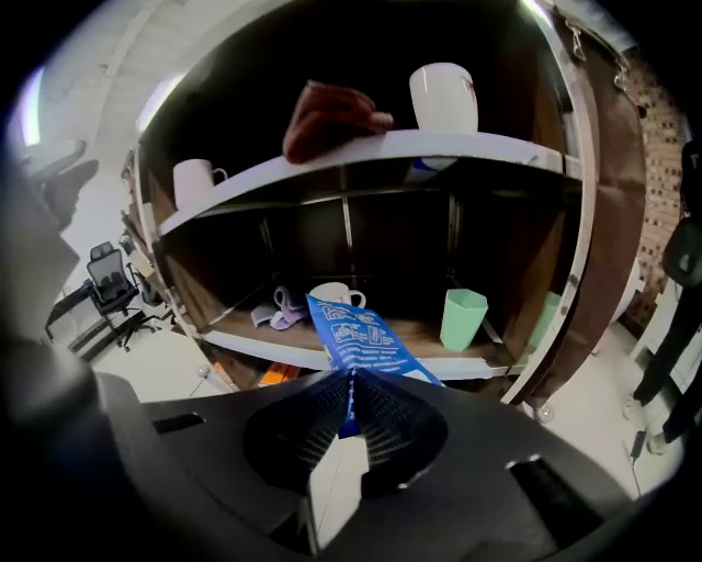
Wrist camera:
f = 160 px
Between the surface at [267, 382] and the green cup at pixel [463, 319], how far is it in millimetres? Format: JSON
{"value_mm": 577}
